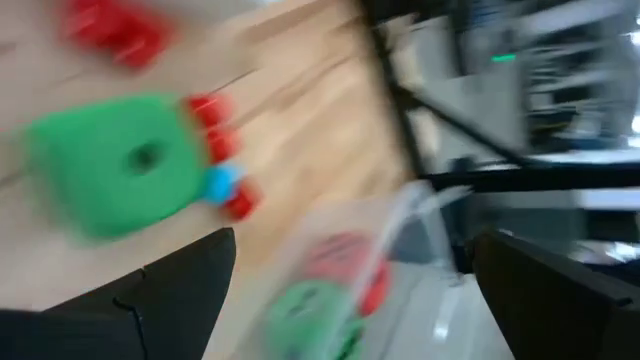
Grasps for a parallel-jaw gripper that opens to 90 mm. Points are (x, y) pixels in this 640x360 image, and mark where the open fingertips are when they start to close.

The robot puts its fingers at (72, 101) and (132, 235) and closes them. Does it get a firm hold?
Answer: Yes

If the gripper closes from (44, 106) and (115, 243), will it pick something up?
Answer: Yes

